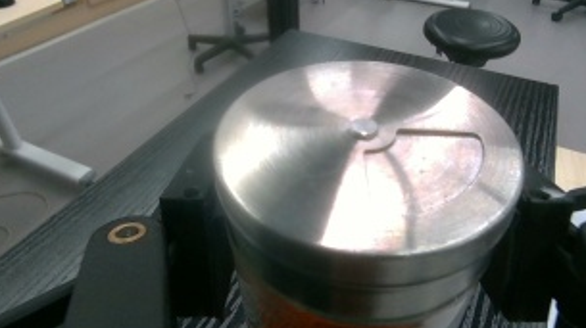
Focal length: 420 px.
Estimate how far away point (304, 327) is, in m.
0.069
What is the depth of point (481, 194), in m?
0.065
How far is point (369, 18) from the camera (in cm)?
250.8
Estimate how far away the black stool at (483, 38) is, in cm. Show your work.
True size ≈ 29.5 cm
Endpoints: (427, 38), (519, 38)
Size in the image = 519 - 427 = 92 px
Depth = focal length · true size / size in the image = 420 · 29.5 / 92 = 134.7 cm
